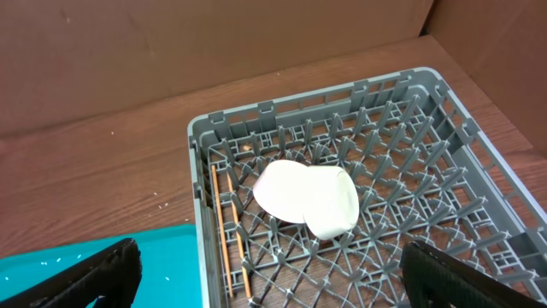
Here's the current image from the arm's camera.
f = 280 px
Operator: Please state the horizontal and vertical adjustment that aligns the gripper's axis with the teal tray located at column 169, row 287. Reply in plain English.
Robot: Needs 7in to the left and 13in down to point at the teal tray.
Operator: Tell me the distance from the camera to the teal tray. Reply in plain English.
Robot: Its depth is about 18in.
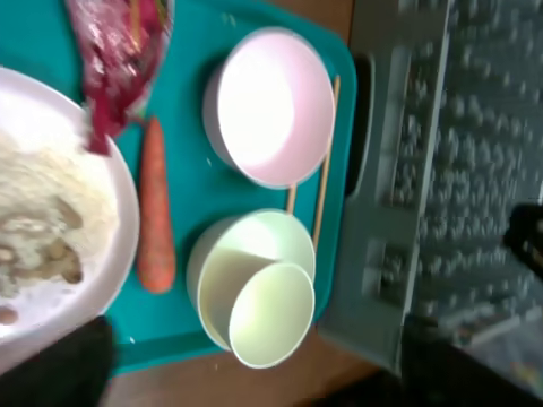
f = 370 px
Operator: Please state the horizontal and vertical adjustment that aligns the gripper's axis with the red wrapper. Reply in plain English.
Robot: Needs 3in to the left and 3in up to point at the red wrapper.
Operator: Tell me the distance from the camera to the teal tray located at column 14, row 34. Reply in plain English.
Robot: Its depth is about 9in.
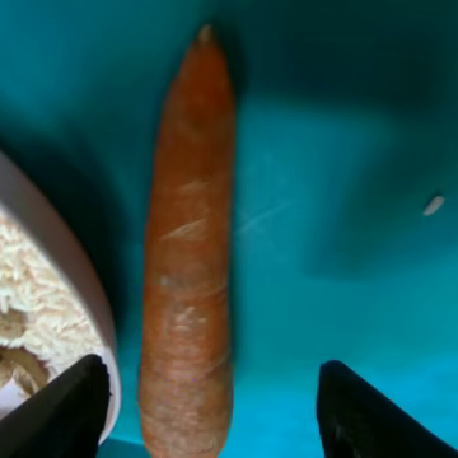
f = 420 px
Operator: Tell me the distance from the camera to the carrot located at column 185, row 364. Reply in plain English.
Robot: Its depth is about 4in.
